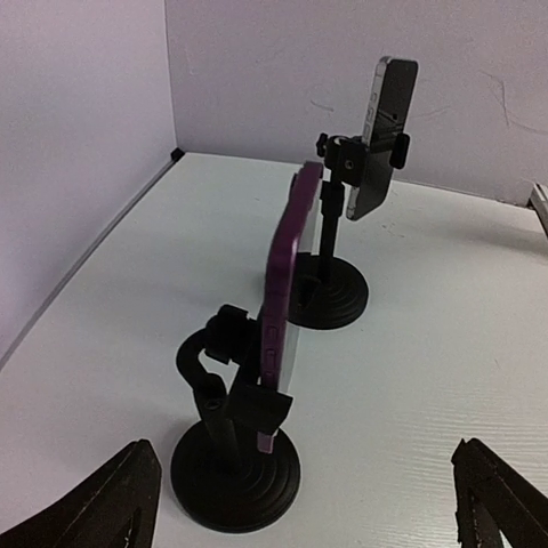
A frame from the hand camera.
Which way in the onboard image, up or down, gets the tool pointing at the purple-backed phone at pixel (x=287, y=274)? -> up
Give me the depth of the purple-backed phone at pixel (x=287, y=274). Roughly is fine. -> 5 inches
